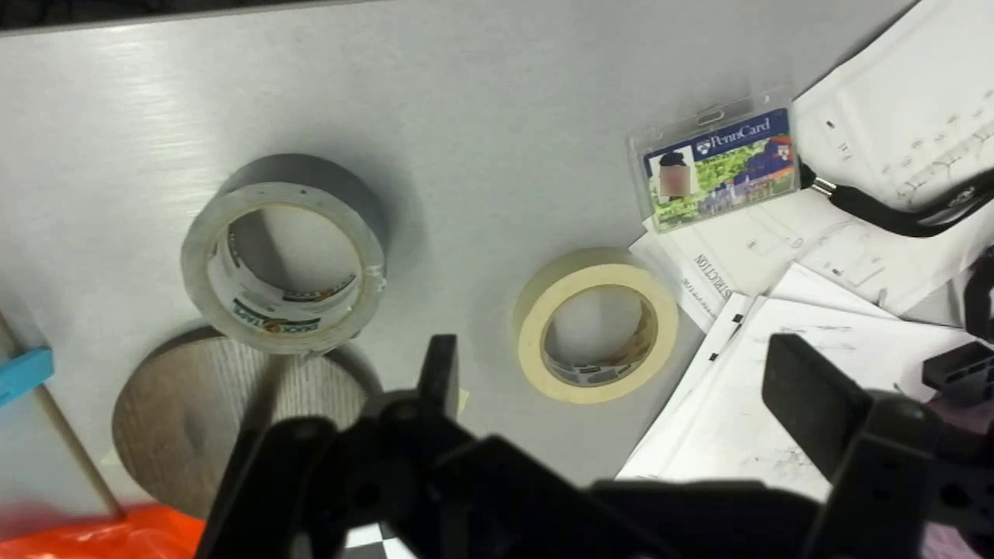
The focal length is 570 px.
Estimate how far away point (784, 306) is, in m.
0.42
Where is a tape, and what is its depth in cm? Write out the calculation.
Pixel: (578, 383)
Opposite edges: (531, 383), (650, 273)
Span in pixels = √((650 - 531)² + (383 - 273)²) = 162 px
Actual span ≈ 10.8 cm
Distance from the camera = focal length × actual span / span in pixels = 570 × 10.8 / 162 = 38.0 cm
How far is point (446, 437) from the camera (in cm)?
10.5
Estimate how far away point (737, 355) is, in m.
0.43
